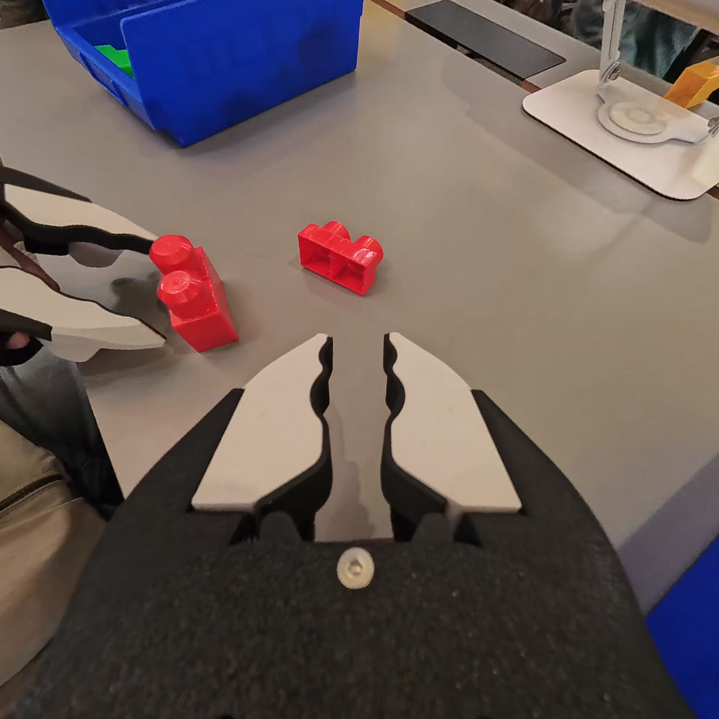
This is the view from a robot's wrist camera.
What's the depth to pixel (517,331)? Report lengths in cm.
Answer:
approximately 24.1 cm
Can you measure pixel (202,294) to pixel (517,331)? Report lengths in cm.
Answer:
approximately 23.4 cm
farther from camera: pixel (202,294) or pixel (460,249)?
Answer:
pixel (460,249)
From where this photo was taken, how far away is pixel (198,416)? Report lengths in cm.
Answer:
approximately 20.9 cm
Range to pixel (212,112)? Report lengths in cm.
Answer:
approximately 32.6 cm
Checking: how far is pixel (109,361) from my camera right now? Report lengths in cm.
Answer:
approximately 22.5 cm
Any idea how far pixel (555,587) is from pixel (460,249)? Report lengths in cm.
Answer:
approximately 27.4 cm
Find the distance between pixel (198,416) and pixel (212,112). Report lengths in cm.
Answer:
approximately 33.2 cm
